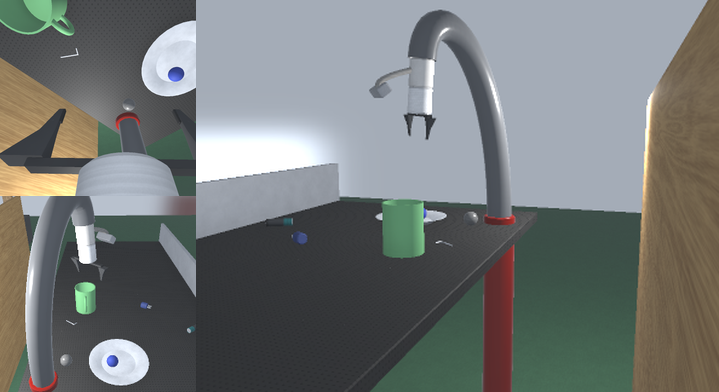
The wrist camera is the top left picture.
* **lateral correction for the mug near (x=31, y=15):** left: 17 centimetres
* **the plate near (x=184, y=53) lateral side vs the fingertips:** right
* **fingertip-to-ball near (x=128, y=104) distance:** 28 centimetres
